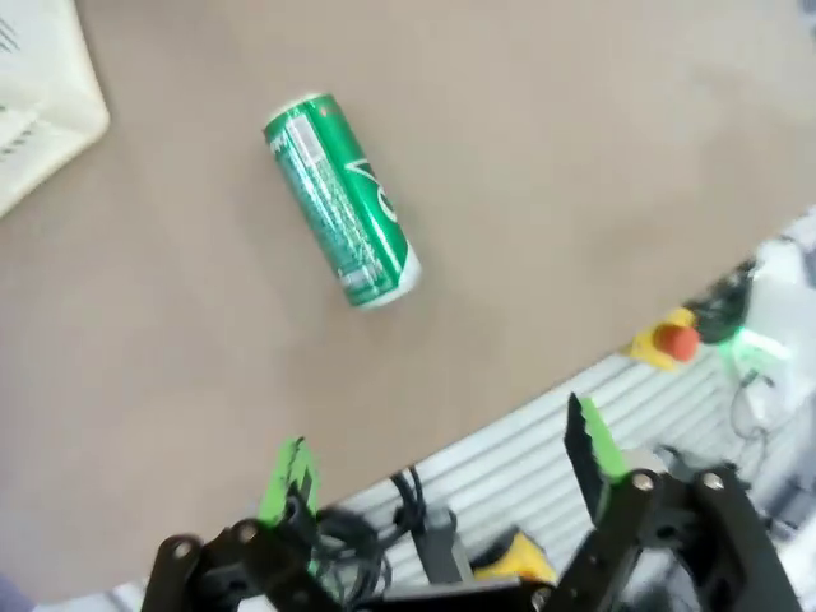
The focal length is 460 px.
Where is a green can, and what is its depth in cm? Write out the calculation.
Pixel: (327, 168)
Opposite edges: (306, 220), (379, 182)
Size in the image = √((379 - 306)² + (220 - 182)²) = 82 px
Actual size ≈ 4.9 cm
Distance = focal length · actual size / size in the image = 460 · 4.9 / 82 = 27.5 cm
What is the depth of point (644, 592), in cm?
58.8
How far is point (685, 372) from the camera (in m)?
0.54
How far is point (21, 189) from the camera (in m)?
0.25
